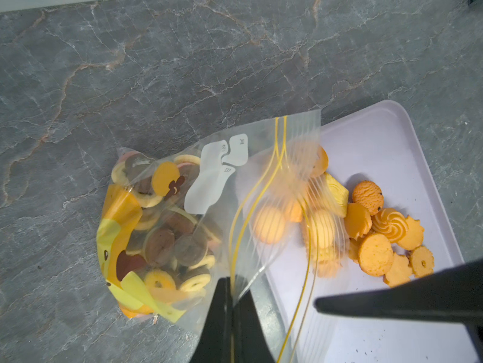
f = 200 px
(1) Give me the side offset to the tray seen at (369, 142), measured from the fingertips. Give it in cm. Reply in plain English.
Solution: The arm's lateral step to align the jaws with the tray is 19.2 centimeters to the right.
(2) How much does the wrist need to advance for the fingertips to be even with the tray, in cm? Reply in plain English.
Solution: Looking down the gripper's axis, the fingertips are behind the tray by 20.7 centimeters.
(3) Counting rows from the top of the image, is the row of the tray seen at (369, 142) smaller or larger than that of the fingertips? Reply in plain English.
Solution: The row number is smaller for the tray seen at (369, 142).
